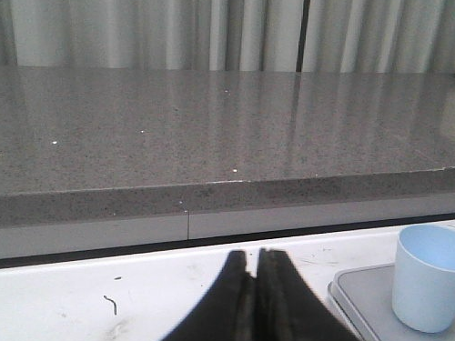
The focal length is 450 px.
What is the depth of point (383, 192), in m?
0.645
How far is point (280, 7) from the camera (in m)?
1.150
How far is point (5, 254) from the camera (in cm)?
53.2
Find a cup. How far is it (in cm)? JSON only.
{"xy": [438, 246], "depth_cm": 43.8}
